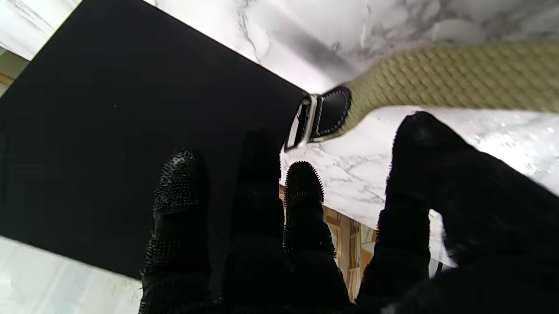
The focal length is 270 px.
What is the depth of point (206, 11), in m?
0.158
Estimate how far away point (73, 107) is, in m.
0.143
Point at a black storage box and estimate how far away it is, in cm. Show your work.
Pixel: (122, 120)
Endpoints: (76, 259), (190, 27)
Size in the image = √((190 − 76)² + (259 − 27)²) = 258 px
Real size ≈ 14.3 cm
Distance from the camera = focal length × real size / size in the image = 270 × 14.3 / 258 = 15.0 cm
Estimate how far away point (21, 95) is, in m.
0.135
